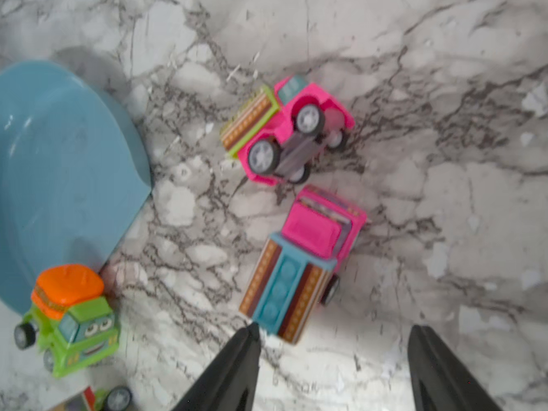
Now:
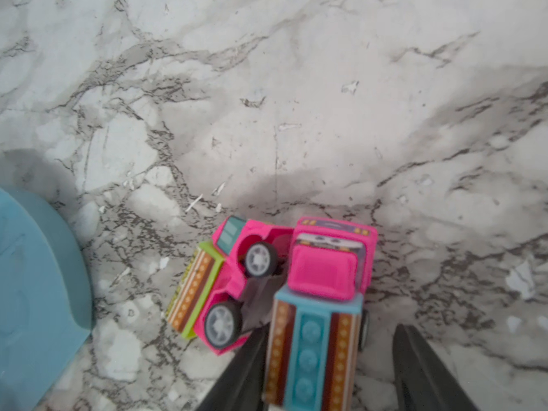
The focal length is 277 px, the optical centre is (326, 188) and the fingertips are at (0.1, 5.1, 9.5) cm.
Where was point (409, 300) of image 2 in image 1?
[431, 131]
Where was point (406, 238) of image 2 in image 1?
[430, 77]
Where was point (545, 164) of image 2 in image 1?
out of view
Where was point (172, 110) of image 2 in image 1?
out of view
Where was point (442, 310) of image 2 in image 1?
[461, 135]
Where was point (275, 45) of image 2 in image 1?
out of view
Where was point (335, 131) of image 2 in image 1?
out of view
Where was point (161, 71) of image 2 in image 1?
out of view
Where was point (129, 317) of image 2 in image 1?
[183, 176]
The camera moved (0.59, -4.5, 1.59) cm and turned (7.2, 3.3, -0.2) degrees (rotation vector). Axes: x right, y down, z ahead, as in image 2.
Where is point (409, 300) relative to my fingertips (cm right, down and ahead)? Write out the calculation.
Same point in image 1: (431, 131)
Lens distortion: small, but non-square pixels can throw off triangulation
Depth ≈ 10.0 cm
Right of the camera ≈ 3.0 cm
Down from the camera ≈ 3.8 cm
Offset = (right, down, depth) - fingertips = (3.0, 3.8, 10.0) - (0.1, 5.1, 9.5) = (2.9, -1.3, 0.5) cm
Would the fingertips close on that exact spot? maybe
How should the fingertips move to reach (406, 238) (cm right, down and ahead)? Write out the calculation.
Same point in image 1: (430, 77)
Lens distortion: small, but non-square pixels can throw off triangulation
Depth ≈ 10.4 cm
Right of the camera ≈ 3.0 cm
Down from the camera ≈ 1.7 cm
Offset = (right, down, depth) - fingertips = (3.0, 1.7, 10.4) - (0.1, 5.1, 9.5) = (2.9, -3.4, 0.9) cm
Would the fingertips close on that exact spot? no
